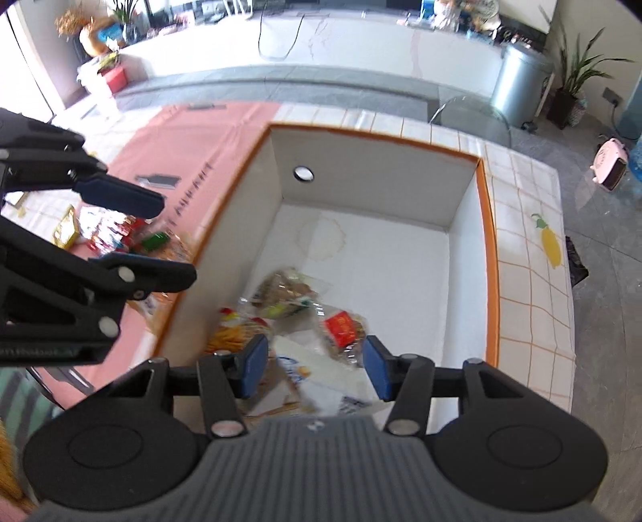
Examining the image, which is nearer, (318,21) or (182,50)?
(318,21)

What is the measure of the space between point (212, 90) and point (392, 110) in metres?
0.945

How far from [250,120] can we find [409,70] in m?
1.264

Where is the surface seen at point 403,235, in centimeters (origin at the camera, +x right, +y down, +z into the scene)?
(9.8, -4.1, 32.9)

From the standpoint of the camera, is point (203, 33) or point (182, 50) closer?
point (203, 33)

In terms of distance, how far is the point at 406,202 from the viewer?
1.031 feet

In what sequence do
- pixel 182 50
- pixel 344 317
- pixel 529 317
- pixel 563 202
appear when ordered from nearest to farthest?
pixel 344 317 → pixel 529 317 → pixel 563 202 → pixel 182 50

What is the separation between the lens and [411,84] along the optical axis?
1.257m

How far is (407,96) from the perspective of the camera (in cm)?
119.5

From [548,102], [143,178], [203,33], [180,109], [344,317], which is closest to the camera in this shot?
[344,317]

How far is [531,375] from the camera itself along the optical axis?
0.244m

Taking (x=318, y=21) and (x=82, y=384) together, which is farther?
(x=318, y=21)

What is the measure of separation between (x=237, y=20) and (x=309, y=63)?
1.658ft

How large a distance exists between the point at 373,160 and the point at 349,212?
0.269 ft

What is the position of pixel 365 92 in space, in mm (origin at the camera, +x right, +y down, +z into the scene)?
(226, -829, 1216)

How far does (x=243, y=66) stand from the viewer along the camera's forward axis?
4.747 ft

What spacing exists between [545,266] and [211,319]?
39.5 cm

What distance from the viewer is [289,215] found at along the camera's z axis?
0.348m

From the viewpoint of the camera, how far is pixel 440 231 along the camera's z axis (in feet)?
1.080

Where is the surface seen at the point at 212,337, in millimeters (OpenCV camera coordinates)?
(-85, 53, 230)

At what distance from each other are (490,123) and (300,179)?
1.268 m

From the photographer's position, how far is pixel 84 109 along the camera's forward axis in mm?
1566

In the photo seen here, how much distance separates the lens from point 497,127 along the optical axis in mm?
1083
